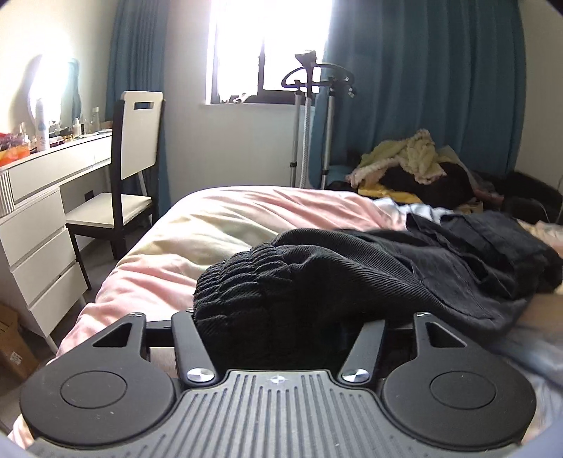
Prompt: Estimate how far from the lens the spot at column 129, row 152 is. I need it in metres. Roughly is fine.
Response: About 0.85 metres

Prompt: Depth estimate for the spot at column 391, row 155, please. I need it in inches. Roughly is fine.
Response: About 51 inches

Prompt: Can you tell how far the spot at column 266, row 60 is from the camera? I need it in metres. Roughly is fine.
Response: About 1.42 metres

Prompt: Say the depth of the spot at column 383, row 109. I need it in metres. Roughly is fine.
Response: About 1.37 metres

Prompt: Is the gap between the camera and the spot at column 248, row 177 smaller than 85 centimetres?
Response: Nope

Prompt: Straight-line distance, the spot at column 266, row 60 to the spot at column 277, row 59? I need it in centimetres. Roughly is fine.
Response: About 7 centimetres

